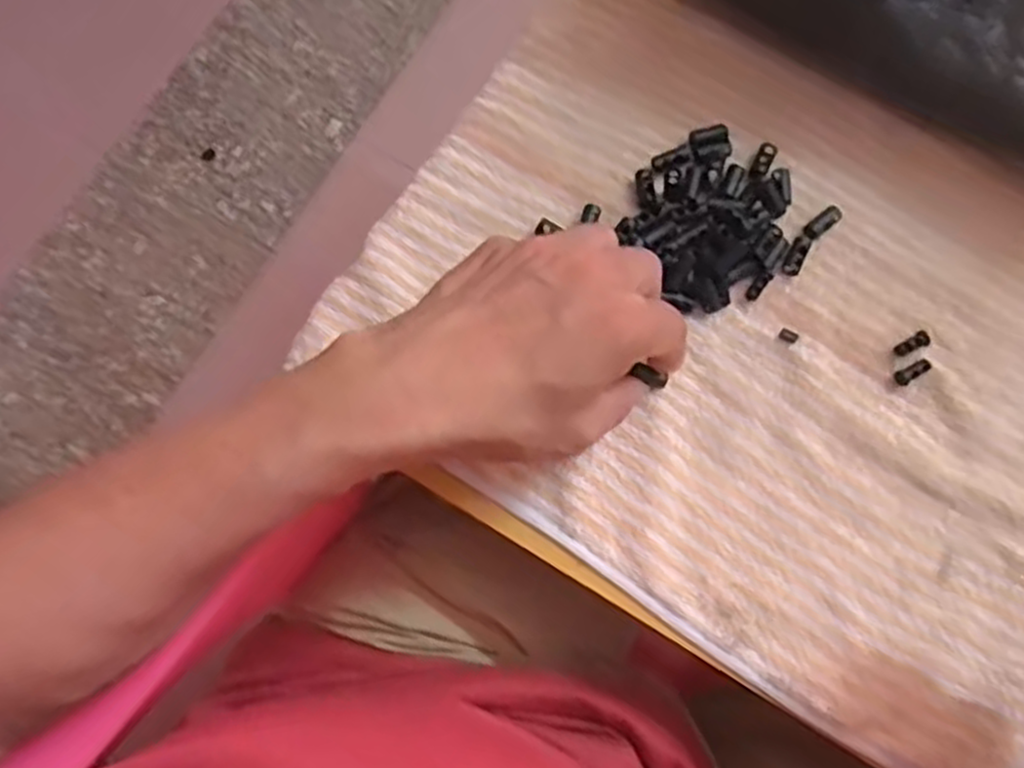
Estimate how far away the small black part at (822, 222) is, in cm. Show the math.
Edges: (805, 236), (839, 208)
Actual span ≈ 2.1 cm
Apparent span = √((839 − 805)² + (236 − 208)²) = 44 px
Focal length ≈ 780 px
Depth = focal length × actual span / apparent span = 780 × 2.1 / 44 = 37.2 cm
